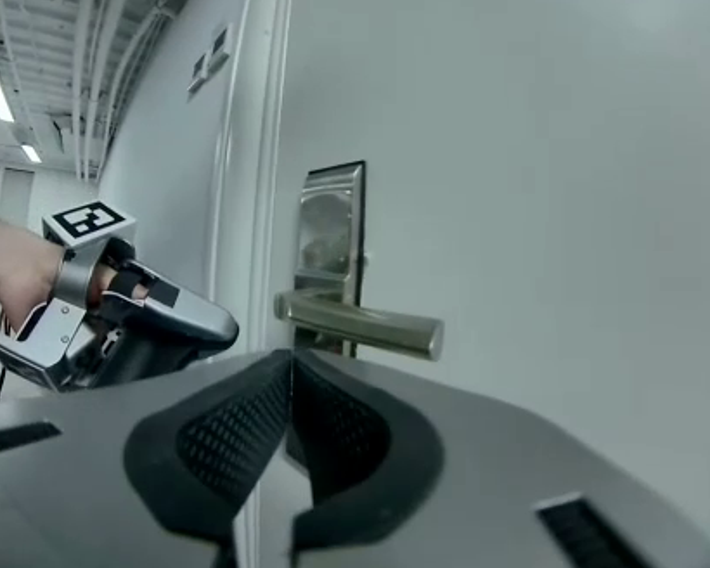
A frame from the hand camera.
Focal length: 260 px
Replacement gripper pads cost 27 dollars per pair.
Distance from camera: which is greater, the marker cube at (85,224) or point (317,142)?
point (317,142)
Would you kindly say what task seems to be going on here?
Someone appears to be using hand-held grippers to open a door.
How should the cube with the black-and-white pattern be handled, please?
Keep its printed faces clean and uncovered.
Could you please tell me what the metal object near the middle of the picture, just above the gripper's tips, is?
It is a lever-style door handle mounted on a metal plate.
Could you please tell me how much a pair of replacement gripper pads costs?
A pair of replacement gripper pads costs 27 dollars.
